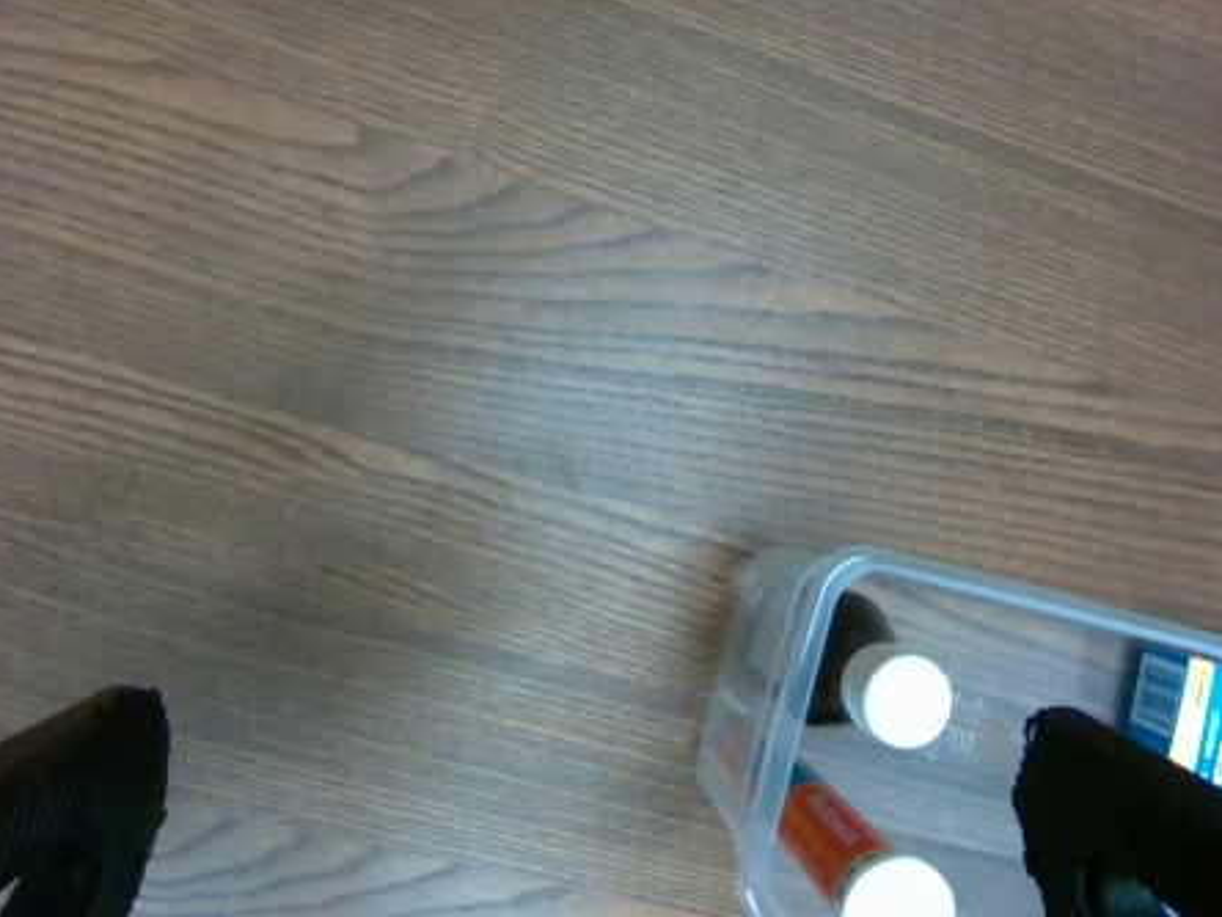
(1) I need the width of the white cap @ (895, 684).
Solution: 3.4 cm
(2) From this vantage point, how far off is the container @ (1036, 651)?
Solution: 41.8 cm
